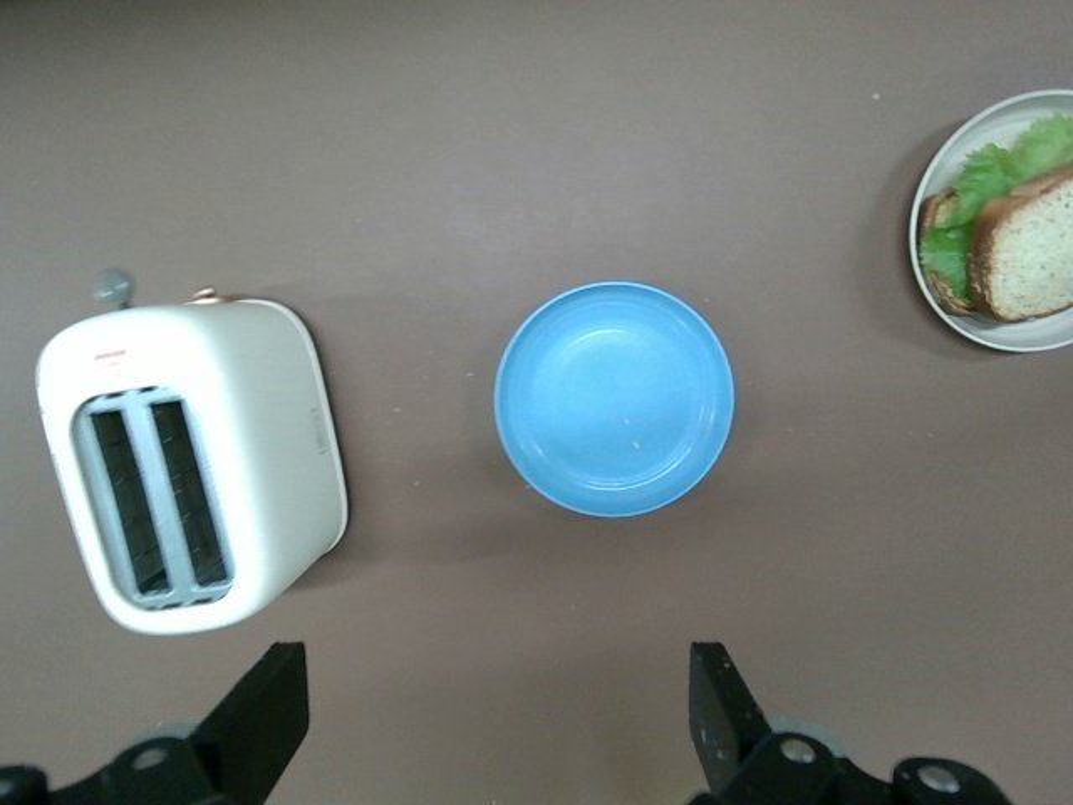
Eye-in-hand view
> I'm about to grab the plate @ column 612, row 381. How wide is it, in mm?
198 mm
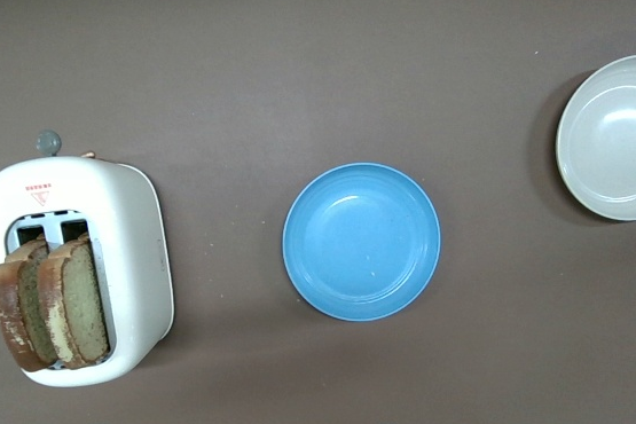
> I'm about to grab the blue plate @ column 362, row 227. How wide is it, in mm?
196 mm
